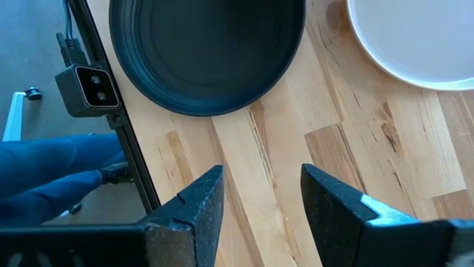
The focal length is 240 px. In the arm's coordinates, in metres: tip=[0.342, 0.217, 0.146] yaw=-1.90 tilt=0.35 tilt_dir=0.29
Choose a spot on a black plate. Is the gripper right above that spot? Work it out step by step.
Black plate: at (204, 50)
Where the gripper would land: (280, 140)
Gap right in the image ~ -0.082 m
Gap up in the image ~ 0.096 m
Image right, in the arm's axes = (cos(yaw), sin(yaw)) = (cos(-1.90), sin(-1.90)) = (-0.323, -0.946)
Image up, in the arm's axes = (-sin(yaw), cos(yaw)) = (0.946, -0.323)
Move = gap right * image right + gap up * image up = -0.082 * (-0.323, -0.946) + 0.096 * (0.946, -0.323) = (0.117, 0.047) m
Goal = tip + move = (0.342, 0.217) + (0.117, 0.047) = (0.459, 0.264) m
Distance to move = sqrt(0.117**2 + 0.047**2) = 0.126 m
Lined up (within 0.02 m)? 0.126 >= 0.02, so no
